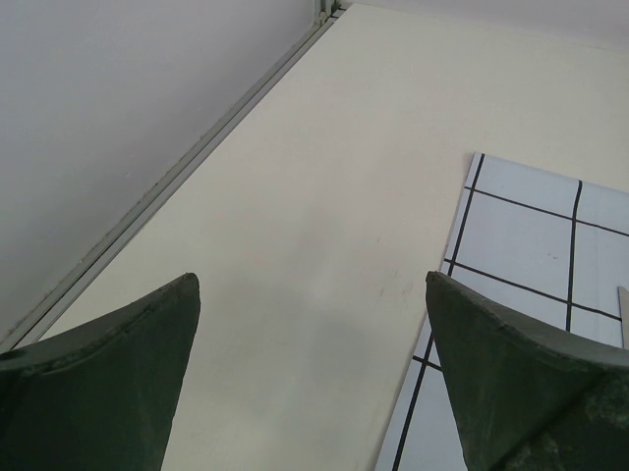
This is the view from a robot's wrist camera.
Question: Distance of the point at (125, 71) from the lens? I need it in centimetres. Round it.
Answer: 31

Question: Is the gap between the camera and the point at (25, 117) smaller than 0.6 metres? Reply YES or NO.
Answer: YES.

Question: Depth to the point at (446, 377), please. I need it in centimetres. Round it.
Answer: 13

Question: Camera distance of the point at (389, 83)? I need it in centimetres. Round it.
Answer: 44

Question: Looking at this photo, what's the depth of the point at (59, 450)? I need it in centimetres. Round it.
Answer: 7

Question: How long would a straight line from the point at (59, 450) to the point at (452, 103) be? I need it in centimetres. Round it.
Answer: 43

